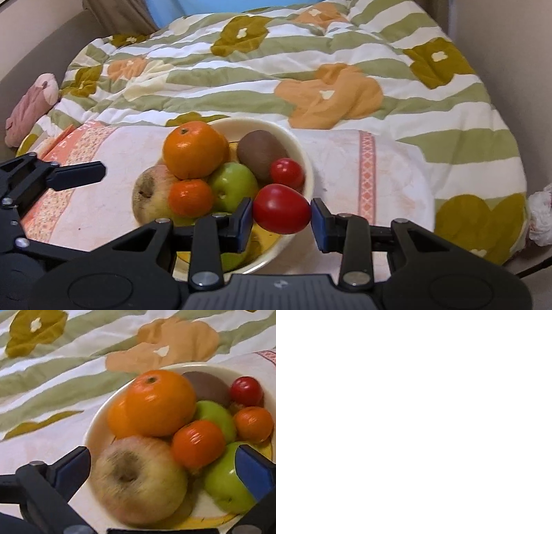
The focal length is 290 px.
What's the distance from my viewpoint to the yellow-red apple at (139,484) (metres)? Just the number.

0.203

The small mandarin at (198,444) — depth (metres)? Just the number.

0.200

Depth to the surface at (94,348), please. Answer in metres. Just the number.

0.751

In this picture, how far from the camera is the surface at (169,442) (metres)? Just the number.

0.222

depth check: the small tomato at (246,388) vs the surface at (228,313), which is farther

surface at (228,313)

How far is the yellow-red apple at (139,484) from the small mandarin at (198,444) (metres)? Just the number.

0.051

